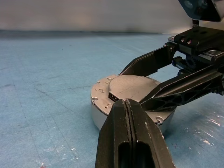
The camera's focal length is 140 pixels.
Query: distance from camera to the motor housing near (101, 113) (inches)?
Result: 5.1
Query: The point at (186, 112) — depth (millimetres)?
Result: 210
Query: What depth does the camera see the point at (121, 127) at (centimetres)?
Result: 6.7
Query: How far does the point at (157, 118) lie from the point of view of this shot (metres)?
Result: 0.117
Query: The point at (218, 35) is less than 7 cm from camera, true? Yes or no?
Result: No
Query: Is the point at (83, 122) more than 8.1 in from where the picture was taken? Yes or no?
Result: No
